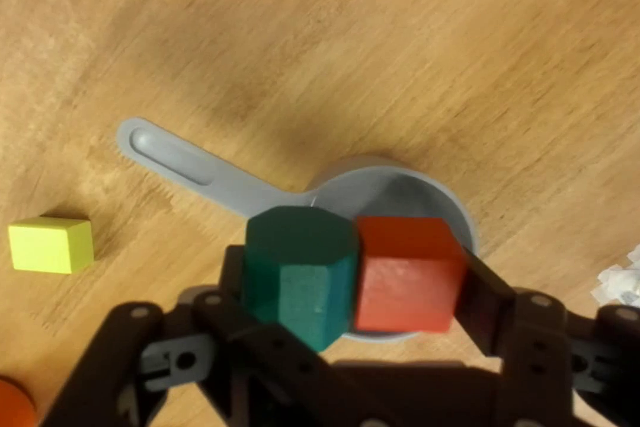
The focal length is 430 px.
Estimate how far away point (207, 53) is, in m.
0.229
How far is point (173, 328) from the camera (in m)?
0.114
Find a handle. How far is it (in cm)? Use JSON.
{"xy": [191, 166], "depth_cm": 19.1}
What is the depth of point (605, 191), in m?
0.234
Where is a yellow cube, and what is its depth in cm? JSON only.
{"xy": [47, 245], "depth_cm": 24.1}
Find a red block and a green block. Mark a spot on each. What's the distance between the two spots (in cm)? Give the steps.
Red block: at (407, 273), depth ≈ 14.1 cm
Green block: at (303, 267), depth ≈ 13.1 cm
Gap across the image ≈ 3.5 cm
Depth gap = 14.1 - 13.1 = 1.0 cm
Total distance = √(gap across the image² + depth gap²) = √(3.5² + 1.0²) = 3.6 cm
